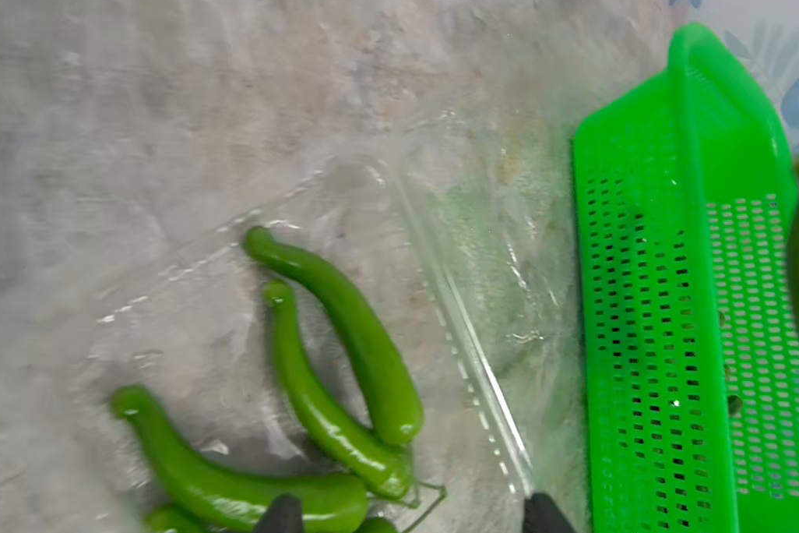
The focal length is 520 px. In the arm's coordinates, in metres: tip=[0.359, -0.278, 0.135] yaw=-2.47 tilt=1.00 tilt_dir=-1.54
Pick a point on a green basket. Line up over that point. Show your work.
Green basket: at (719, 495)
Going straight down, the gripper lands at: (196, 454)
Error right in the picture ≈ 0.238 m
Error up in the picture ≈ -0.033 m
Picture right, in the arm's axes = (cos(yaw), sin(yaw)) = (cos(-2.47), sin(-2.47)) = (-0.783, -0.622)
Picture up, in the arm's axes = (-sin(yaw), cos(yaw)) = (0.622, -0.783)
Move = error right × picture right + error up × picture up = 0.238 × (-0.783, -0.622) + (-0.033) × (0.622, -0.783) = (-0.207, -0.122) m
Goal = tip + move = (0.359, -0.278) + (-0.207, -0.122) = (0.152, -0.400) m
Length of the move = √((-0.207)² + (-0.122)²) = 0.240 m
Lined up before the move (within 0.02 m)? 0.240 ≥ 0.02, so no
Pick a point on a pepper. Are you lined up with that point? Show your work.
Pepper: at (226, 495)
Going straight down, the gripper lands at: (196, 454)
Error right in the picture ≈ 0.010 m
Error up in the picture ≈ -0.012 m
Picture right, in the arm's axes = (cos(yaw), sin(yaw)) = (cos(-2.47), sin(-2.47)) = (-0.783, -0.622)
Picture up, in the arm's axes = (-sin(yaw), cos(yaw)) = (0.622, -0.783)
Move = error right × picture right + error up × picture up = 0.010 × (-0.783, -0.622) + (-0.012) × (0.622, -0.783) = (-0.015, 0.003) m
Goal = tip + move = (0.359, -0.278) + (-0.015, 0.003) = (0.344, -0.275) m
Length of the move = √((-0.015)² + 0.003²) = 0.015 m
Lined up (within 0.02 m)? 0.015 < 0.02, so yes
